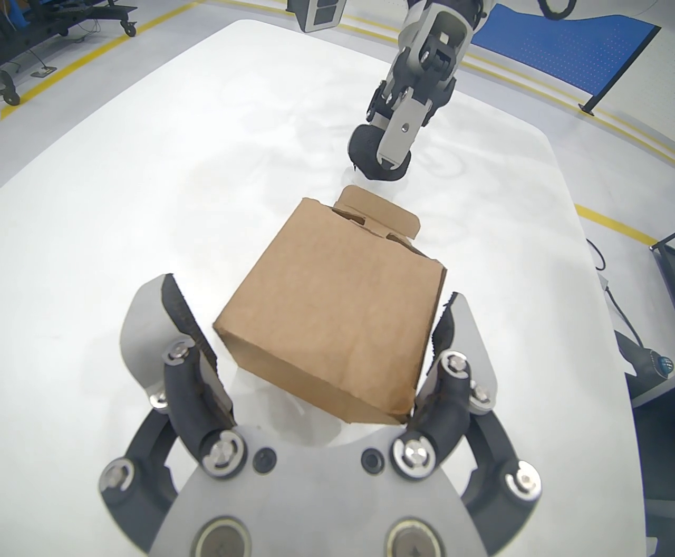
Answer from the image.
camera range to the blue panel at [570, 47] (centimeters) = 185.9
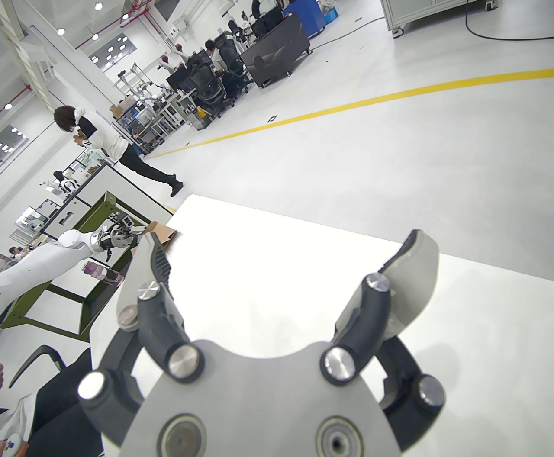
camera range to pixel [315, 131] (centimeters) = 182.6
